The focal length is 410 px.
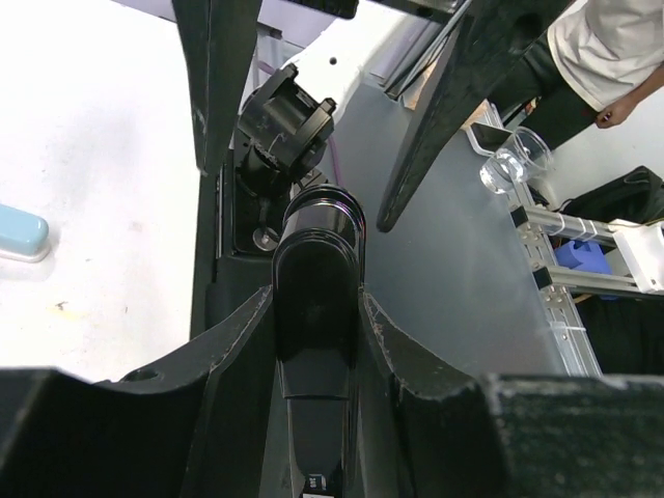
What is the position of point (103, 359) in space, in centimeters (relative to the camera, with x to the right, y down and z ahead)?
(-18.9, 8.8, 33.8)

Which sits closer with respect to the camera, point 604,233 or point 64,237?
point 64,237

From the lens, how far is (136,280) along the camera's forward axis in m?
0.379

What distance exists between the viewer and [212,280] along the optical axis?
0.420 metres

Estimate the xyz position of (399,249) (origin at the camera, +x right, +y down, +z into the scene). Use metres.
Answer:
(0.096, -0.006, 0.560)

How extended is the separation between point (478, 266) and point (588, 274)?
0.804ft

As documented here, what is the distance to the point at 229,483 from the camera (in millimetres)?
69

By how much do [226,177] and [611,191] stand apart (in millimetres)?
1982

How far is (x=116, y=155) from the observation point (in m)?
0.428

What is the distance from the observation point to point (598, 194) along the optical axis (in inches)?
75.42

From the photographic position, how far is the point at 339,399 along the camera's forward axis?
0.456 feet

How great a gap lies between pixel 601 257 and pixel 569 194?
1.694m

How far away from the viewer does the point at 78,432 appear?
0.030 meters

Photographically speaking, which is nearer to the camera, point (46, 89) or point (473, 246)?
point (46, 89)

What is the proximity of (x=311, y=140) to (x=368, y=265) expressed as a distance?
199 millimetres

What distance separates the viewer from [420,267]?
563 millimetres

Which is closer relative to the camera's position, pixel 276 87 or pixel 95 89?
pixel 276 87

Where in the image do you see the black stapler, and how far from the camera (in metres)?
(316, 249), 0.123 metres
